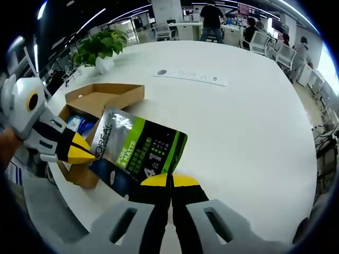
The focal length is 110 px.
| deeper object, the round white table near (237, 117) vs the potted plant near (101, 47) | the potted plant |
| deeper object, pixel (171, 112) vs the brown shoe box near (103, 96) | the brown shoe box near (103, 96) |
| deeper object, pixel (81, 155) vs the flat power strip near (193, 76) | the flat power strip near (193, 76) |
| deeper object, pixel (205, 38) vs pixel (225, 137) | pixel (205, 38) |
| deeper object, pixel (240, 84) vs pixel (221, 115) | pixel (240, 84) |
| depth reading for pixel (127, 174) | 13.6 cm |
| dist the round white table near (237, 117) to the potted plant near (101, 47) | 72.4 cm |
